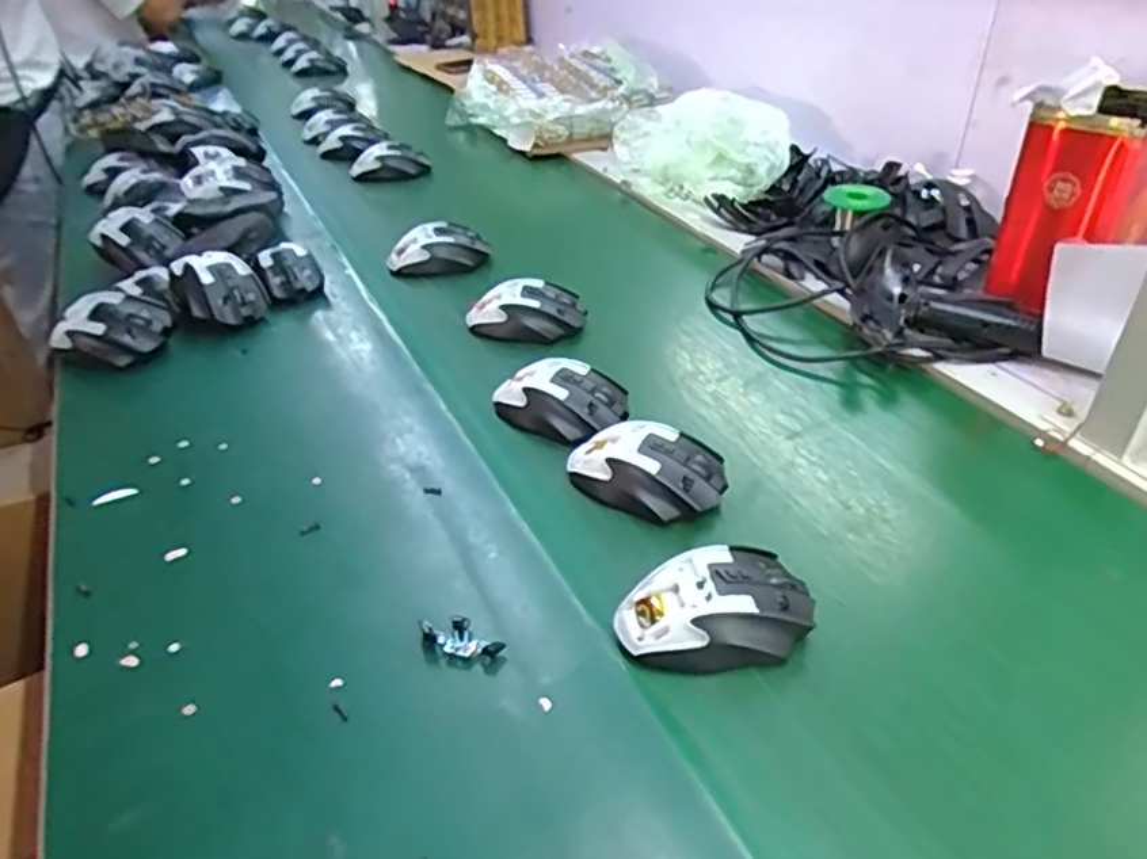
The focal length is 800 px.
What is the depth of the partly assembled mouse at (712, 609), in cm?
48.0
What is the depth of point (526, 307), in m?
0.778
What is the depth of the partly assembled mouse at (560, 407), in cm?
67.0
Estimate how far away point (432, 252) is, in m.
0.906
